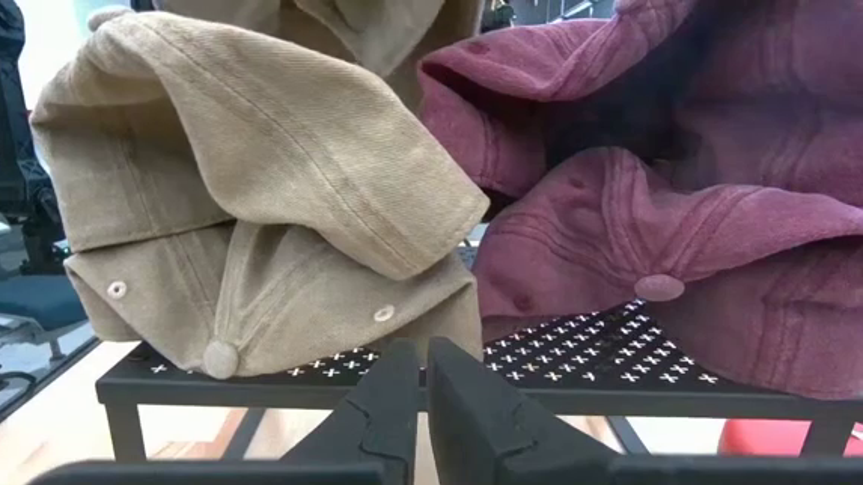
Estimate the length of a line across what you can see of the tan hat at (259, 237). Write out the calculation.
Real size ≈ 14.2 cm
Edge pixels: (259, 35), (259, 372)
Size in the image = 372 - 35 = 337 px
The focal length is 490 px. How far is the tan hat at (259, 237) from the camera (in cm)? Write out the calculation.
Depth = focal length × real size / size in the image = 490 × 14.2 / 337 = 20.6 cm
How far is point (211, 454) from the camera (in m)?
0.374
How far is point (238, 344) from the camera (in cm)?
22.4
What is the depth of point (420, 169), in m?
0.181
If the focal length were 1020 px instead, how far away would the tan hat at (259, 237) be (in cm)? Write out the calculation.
Depth = focal length × real size / size in the image = 1020 × 14.2 / 337 = 43.0 cm
